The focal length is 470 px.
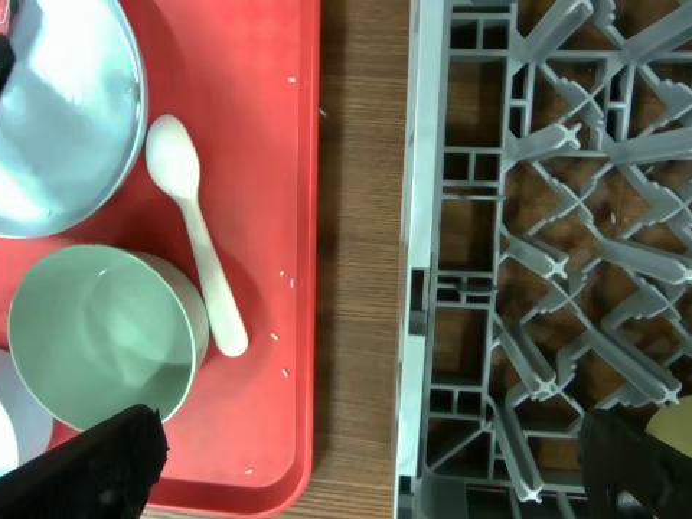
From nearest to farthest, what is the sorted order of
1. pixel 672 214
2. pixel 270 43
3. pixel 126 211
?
1. pixel 672 214
2. pixel 270 43
3. pixel 126 211

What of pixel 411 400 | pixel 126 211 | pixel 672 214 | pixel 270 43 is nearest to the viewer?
pixel 411 400

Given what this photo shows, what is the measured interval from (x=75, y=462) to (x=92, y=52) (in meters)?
0.301

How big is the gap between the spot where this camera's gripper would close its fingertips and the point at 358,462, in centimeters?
24.9

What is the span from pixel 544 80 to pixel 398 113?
0.274 ft

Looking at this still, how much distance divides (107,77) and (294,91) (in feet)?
0.391

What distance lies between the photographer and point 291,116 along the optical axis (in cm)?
28.7

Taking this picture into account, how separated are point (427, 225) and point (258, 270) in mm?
149

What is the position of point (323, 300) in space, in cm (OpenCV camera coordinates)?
(-1.4, 2.7, 30.7)

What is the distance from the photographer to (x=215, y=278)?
306mm

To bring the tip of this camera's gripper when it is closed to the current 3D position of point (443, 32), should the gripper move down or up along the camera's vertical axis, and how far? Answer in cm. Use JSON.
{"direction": "up", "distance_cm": 12.2}

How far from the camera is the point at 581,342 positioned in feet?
0.898

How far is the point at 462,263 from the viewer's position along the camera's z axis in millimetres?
284

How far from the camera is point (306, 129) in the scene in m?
0.280

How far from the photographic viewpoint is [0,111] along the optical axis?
0.314 m

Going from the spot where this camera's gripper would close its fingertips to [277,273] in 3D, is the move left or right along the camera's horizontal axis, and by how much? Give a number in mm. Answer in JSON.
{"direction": "left", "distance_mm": 48}

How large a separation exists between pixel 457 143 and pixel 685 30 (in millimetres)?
118

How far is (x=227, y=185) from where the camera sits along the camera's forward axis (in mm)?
301

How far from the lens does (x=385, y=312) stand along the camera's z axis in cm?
30.1

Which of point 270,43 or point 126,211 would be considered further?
point 126,211

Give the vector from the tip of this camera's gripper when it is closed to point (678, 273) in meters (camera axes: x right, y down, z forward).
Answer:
(0.133, -0.029, 0.091)

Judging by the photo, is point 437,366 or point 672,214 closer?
point 672,214

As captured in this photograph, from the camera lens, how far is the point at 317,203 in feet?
0.972

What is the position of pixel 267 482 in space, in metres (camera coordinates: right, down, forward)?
(-0.055, 0.157, 0.332)

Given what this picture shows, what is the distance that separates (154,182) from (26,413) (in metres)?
0.179

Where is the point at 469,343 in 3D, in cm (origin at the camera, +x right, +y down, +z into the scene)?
(7.8, 5.3, 29.3)

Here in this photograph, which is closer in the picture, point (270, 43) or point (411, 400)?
point (411, 400)
